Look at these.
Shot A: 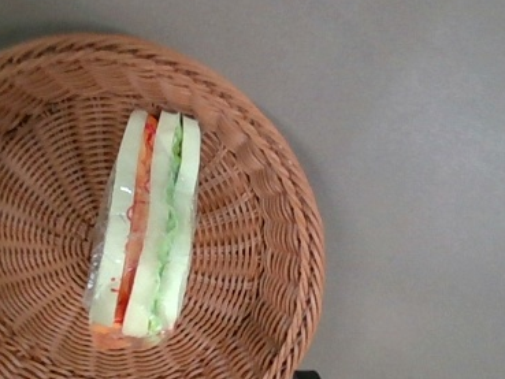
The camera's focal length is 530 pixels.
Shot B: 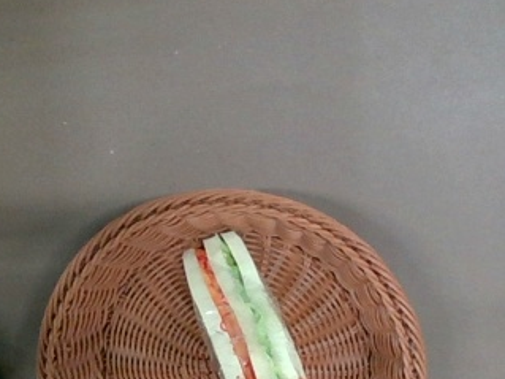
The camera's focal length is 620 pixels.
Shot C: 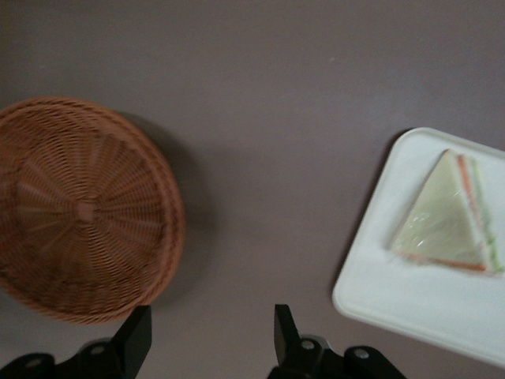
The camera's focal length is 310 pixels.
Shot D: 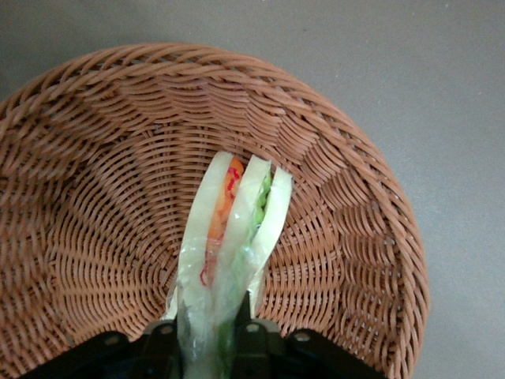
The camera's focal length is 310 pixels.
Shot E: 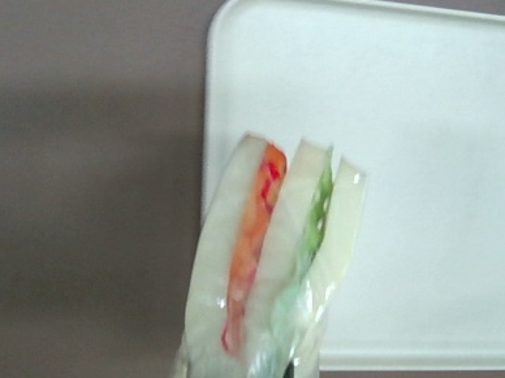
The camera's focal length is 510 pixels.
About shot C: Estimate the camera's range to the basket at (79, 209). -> 416 millimetres
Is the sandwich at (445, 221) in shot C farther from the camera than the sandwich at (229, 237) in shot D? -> Yes
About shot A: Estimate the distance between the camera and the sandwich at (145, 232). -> 291 millimetres
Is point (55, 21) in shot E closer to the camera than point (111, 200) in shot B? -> Yes
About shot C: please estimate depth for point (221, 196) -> 412 millimetres
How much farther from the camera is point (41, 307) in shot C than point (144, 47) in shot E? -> 82 millimetres
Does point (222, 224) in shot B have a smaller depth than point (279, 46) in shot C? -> No
